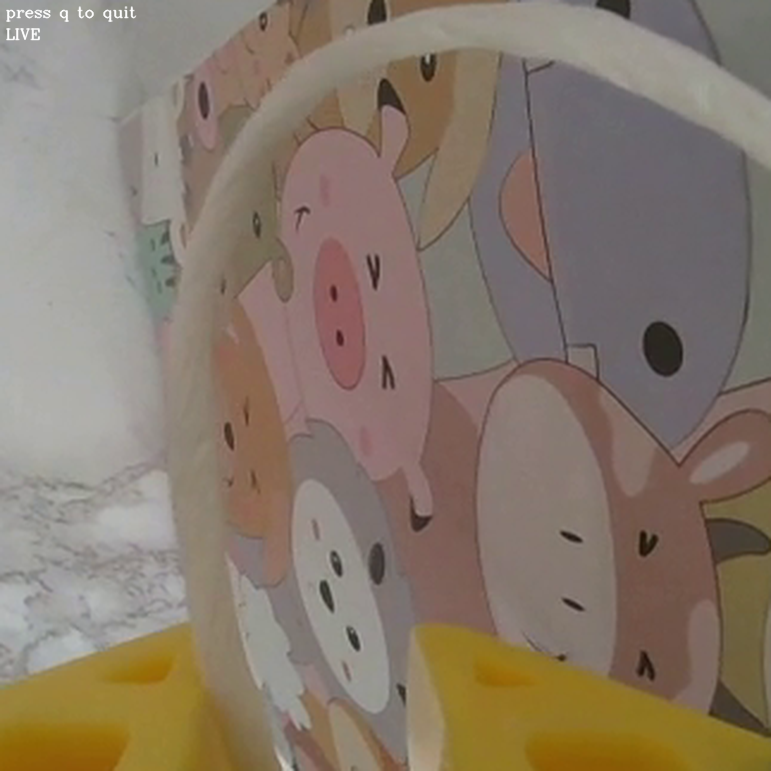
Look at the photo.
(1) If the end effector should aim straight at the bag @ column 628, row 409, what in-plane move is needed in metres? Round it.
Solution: Right: 0.03m; up: 0.02m.
